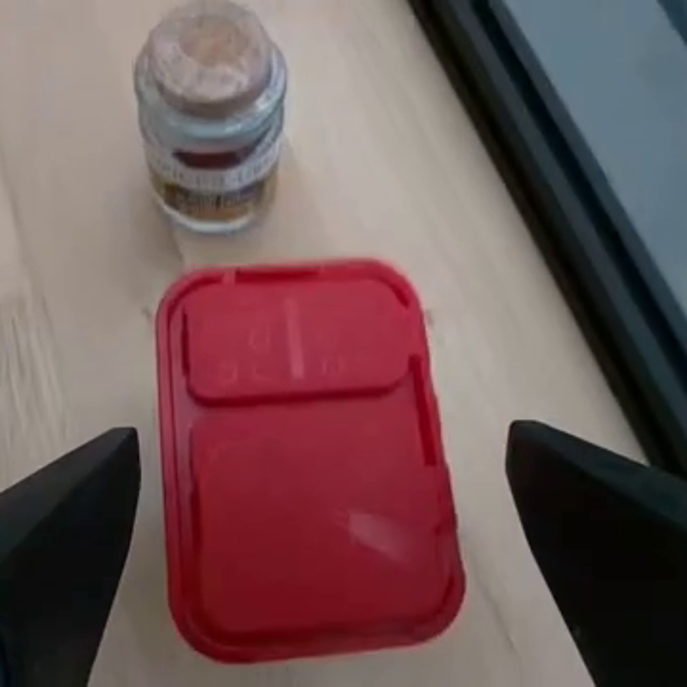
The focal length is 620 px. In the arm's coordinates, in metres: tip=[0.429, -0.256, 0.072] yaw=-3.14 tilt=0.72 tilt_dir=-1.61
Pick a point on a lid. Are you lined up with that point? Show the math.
Lid: pixel (317, 571)
Going straight down, the gripper lands at: (317, 451)
Offset right in the picture ≈ -0.001 m
Offset up in the picture ≈ -0.020 m
Picture right, in the arm's axes = (cos(yaw), sin(yaw)) = (cos(-3.14), sin(-3.14)) = (-1.000, -0.002)
Picture up, in the arm's axes = (-sin(yaw), cos(yaw)) = (0.002, -1.000)
Move = offset right * picture right + offset up * picture up = -0.001 * (-1.000, -0.002) + (-0.020) * (0.002, -1.000) = (0.001, 0.020) m
Goal = tip + move = (0.429, -0.256) + (0.001, 0.020) = (0.430, -0.236) m
Distance to move = sqrt(0.001^2 + 0.020^2) = 0.02002 m
Lined up (within 0.02 m)? 0.02002 >= 0.02, so no
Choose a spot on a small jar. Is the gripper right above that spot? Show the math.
Small jar: pixel (210, 63)
Going straight down, the gripper lands at: (317, 451)
Offset right in the picture ≈ -0.022 m
Offset up in the picture ≈ 0.095 m
Picture right, in the arm's axes = (cos(yaw), sin(yaw)) = (cos(-3.14), sin(-3.14)) = (-1.000, -0.002)
Picture up, in the arm's axes = (-sin(yaw), cos(yaw)) = (0.002, -1.000)
Move = offset right * picture right + offset up * picture up = -0.022 * (-1.000, -0.002) + 0.095 * (0.002, -1.000) = (0.022, -0.095) m
Goal = tip + move = (0.429, -0.256) + (0.022, -0.095) = (0.451, -0.351) m
Distance to move = sqrt(0.022^2 + (-0.095)^2) = 0.098 m
Lined up (within 0.02 m)? 0.098 >= 0.02, so no
